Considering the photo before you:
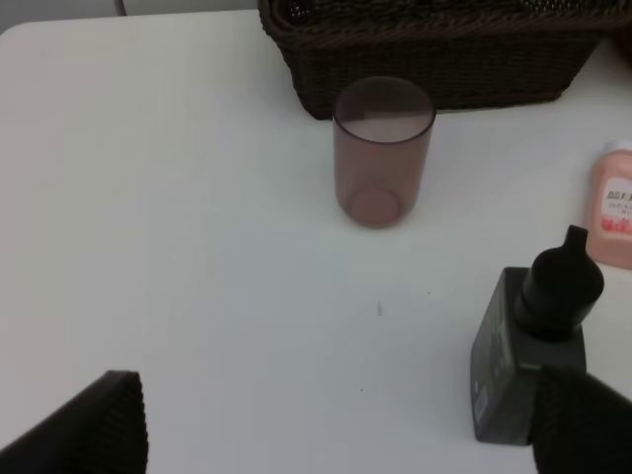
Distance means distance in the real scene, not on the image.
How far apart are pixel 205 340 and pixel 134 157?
0.19 m

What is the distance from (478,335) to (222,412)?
156 millimetres

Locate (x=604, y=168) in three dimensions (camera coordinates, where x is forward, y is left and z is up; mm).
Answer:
(439, -206, 52)

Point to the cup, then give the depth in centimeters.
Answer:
(382, 159), 37.5 centimeters

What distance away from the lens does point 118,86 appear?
553 millimetres

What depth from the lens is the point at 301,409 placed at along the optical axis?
13.91 inches

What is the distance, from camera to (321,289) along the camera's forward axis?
408 millimetres

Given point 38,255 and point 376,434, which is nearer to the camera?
point 376,434

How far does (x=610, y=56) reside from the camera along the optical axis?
57.4 centimetres

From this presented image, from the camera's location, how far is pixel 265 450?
33.8 centimetres

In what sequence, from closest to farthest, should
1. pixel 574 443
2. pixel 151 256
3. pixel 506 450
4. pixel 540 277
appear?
pixel 574 443
pixel 540 277
pixel 506 450
pixel 151 256

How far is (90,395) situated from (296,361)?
0.28m

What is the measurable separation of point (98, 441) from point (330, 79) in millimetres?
421

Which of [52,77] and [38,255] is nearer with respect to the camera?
[38,255]

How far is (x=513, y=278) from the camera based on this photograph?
0.29 m

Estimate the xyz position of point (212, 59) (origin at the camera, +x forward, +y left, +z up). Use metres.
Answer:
(0.579, 0.105, 0.174)

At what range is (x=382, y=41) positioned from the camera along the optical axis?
1.446 feet

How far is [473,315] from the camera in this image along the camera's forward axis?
39.3 centimetres
